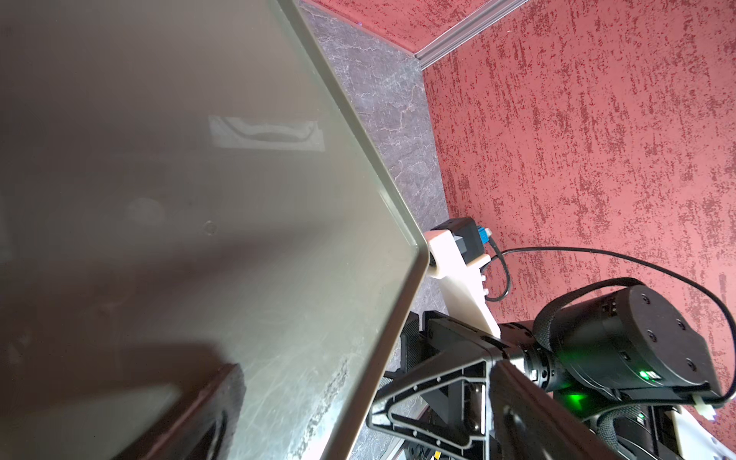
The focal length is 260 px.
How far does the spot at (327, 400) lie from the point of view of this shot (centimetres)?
Maybe 12.5 cm.
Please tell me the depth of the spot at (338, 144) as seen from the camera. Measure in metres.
I'd estimate 0.146 m.
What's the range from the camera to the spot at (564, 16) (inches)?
Roughly 20.7 in.
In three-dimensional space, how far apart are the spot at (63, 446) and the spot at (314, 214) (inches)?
Best guess: 4.0 in.
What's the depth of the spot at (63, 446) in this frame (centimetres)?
Looks like 6.7 cm.
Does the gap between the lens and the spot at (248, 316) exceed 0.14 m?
no
